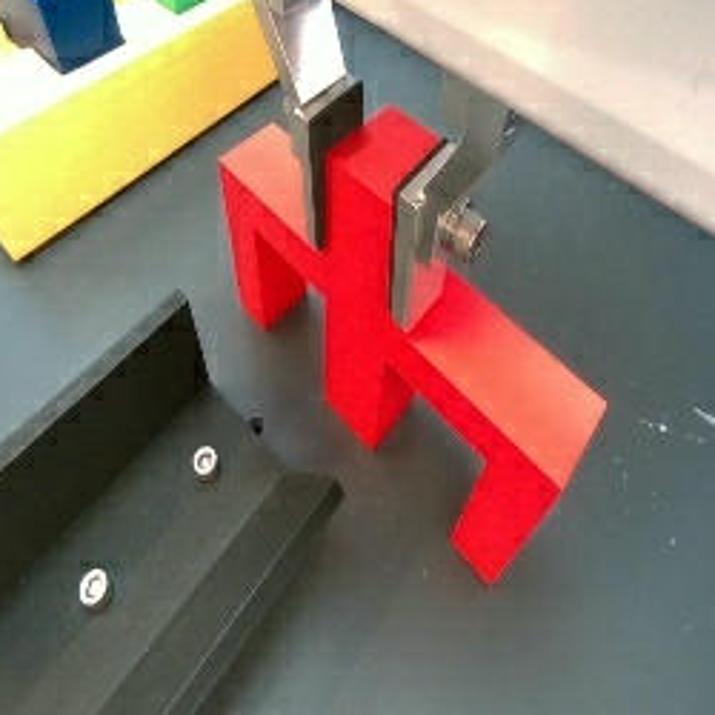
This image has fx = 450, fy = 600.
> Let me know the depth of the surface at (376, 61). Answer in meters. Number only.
0.356
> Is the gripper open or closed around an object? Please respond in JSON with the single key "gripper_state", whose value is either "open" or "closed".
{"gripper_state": "closed"}
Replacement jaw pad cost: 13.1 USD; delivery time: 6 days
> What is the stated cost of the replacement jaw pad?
13.1 USD
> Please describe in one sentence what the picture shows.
Metal gripper jaws hold a red three-legged block above or on a dark surface, beside a black channel-shaped part and a yellow-sided object.
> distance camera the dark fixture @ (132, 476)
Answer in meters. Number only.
0.179
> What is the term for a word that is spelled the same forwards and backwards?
A palindrome
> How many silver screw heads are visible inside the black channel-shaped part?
Two screw heads
